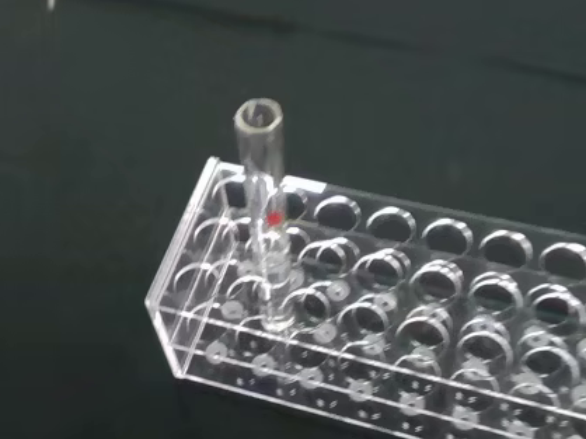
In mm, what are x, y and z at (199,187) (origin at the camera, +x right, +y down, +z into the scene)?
(-42, -15, 388)

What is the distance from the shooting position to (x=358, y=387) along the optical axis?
0.399 metres

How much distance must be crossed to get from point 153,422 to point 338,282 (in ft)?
0.363

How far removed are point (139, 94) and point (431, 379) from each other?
0.251 meters

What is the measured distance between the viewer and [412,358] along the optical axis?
0.403m

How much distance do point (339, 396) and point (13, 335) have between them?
168 millimetres

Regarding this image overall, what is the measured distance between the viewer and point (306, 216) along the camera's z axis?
0.410m

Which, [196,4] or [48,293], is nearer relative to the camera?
[48,293]

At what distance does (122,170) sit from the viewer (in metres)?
0.488

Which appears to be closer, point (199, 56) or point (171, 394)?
point (171, 394)

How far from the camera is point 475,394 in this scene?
1.288 feet

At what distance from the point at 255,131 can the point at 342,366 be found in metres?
0.147

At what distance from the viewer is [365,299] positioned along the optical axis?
41.3 cm

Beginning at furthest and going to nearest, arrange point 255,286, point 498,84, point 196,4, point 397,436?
point 196,4 → point 498,84 → point 255,286 → point 397,436

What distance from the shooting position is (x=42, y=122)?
20.17 inches

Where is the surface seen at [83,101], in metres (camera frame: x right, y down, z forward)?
(-0.128, -0.072, 0.521)

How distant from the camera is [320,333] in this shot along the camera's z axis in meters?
0.413

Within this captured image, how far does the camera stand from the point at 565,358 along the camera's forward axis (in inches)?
15.52

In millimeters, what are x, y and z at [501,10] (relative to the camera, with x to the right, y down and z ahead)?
(128, -129, 549)

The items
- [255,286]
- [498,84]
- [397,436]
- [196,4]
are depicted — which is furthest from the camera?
[196,4]

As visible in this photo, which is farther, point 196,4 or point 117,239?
point 196,4

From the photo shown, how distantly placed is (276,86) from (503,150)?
138mm

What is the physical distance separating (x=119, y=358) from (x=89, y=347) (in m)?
0.018
